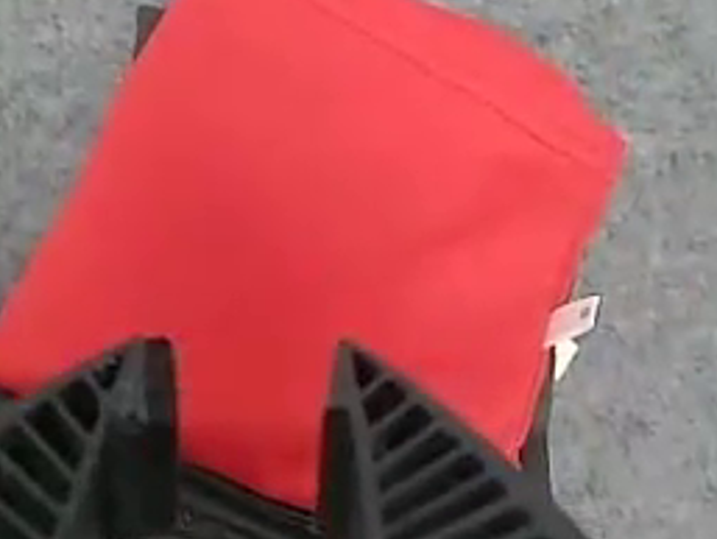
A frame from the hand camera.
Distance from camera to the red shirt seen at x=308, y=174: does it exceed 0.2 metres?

yep

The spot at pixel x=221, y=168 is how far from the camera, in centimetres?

approximately 34.5 centimetres

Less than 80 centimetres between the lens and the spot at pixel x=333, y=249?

yep

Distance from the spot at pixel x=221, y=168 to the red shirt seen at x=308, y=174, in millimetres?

approximately 25 millimetres

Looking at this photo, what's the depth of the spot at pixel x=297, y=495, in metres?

approximately 0.328 metres

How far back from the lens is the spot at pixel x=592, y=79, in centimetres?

approximately 48.6 centimetres

